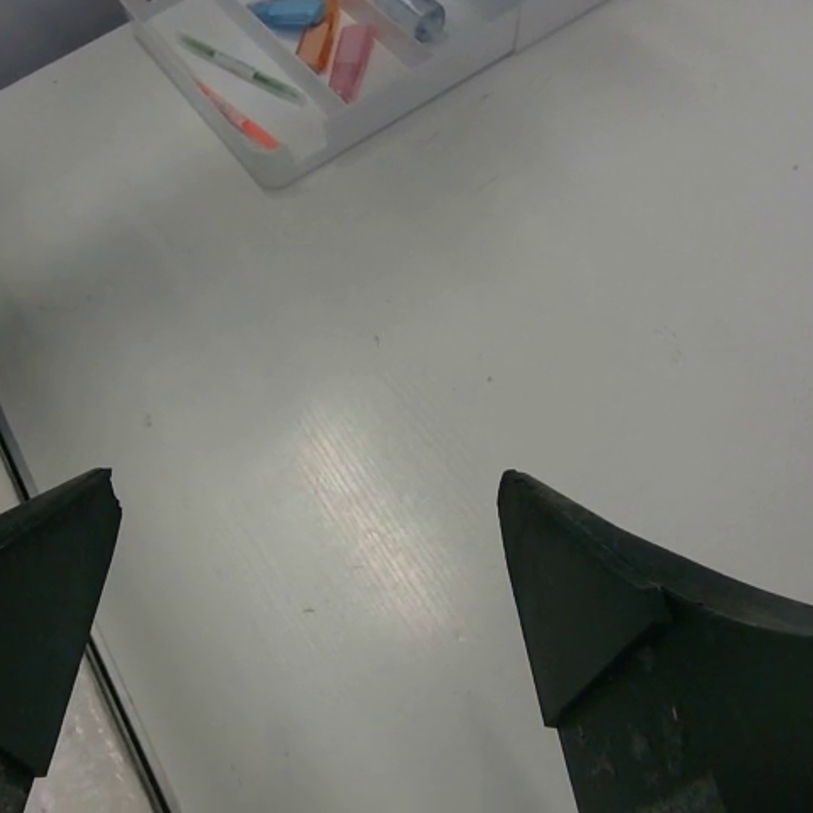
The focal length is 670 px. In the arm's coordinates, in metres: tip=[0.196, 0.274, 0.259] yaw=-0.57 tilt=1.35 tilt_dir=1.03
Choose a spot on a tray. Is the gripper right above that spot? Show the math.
Tray: at (285, 166)
Going straight down, the gripper lands at: (384, 639)
Offset right in the image ≈ -0.061 m
Offset up in the image ≈ 0.332 m
Image right, in the arm's axes = (cos(yaw), sin(yaw)) = (cos(-0.57), sin(-0.57)) = (0.842, -0.540)
Image up, in the arm's axes = (-sin(yaw), cos(yaw)) = (0.540, 0.842)
Move = offset right × image right + offset up × image up = -0.061 × (0.842, -0.540) + 0.332 × (0.540, 0.842) = (0.128, 0.312) m
Target = tip + move = (0.196, 0.274) + (0.128, 0.312) = (0.324, 0.586) m
Distance to move = √(0.128² + 0.312²) = 0.337 m
Lined up (within 0.02 m)? 0.337 ≥ 0.02, so no
